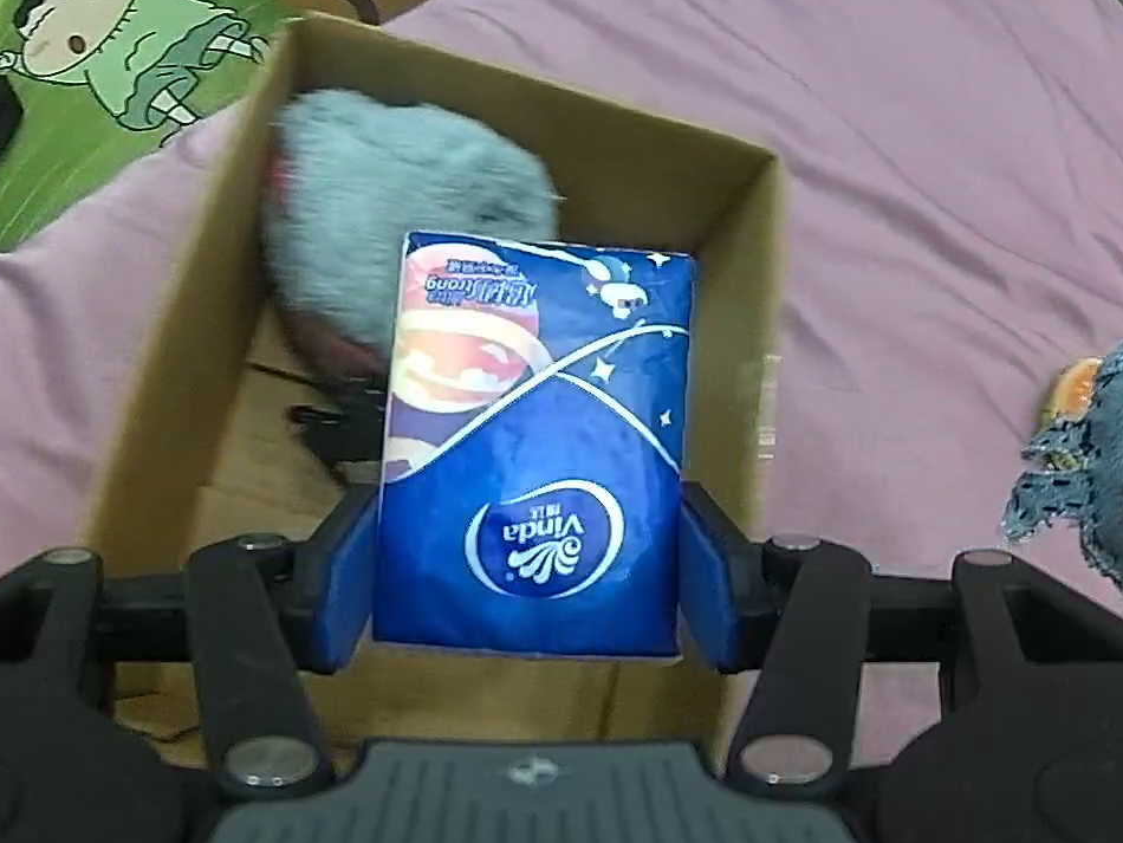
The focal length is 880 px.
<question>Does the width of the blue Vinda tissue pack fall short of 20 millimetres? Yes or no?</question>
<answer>no</answer>
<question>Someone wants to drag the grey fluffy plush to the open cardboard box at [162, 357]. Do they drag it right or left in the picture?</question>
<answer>left</answer>
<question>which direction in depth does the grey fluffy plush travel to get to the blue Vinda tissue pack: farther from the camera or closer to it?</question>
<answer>closer</answer>
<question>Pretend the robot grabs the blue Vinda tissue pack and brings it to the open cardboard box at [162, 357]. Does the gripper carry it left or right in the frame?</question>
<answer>left</answer>
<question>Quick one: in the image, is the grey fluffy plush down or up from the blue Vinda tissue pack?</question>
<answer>up</answer>
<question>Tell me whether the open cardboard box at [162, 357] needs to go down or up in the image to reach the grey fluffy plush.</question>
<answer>up</answer>
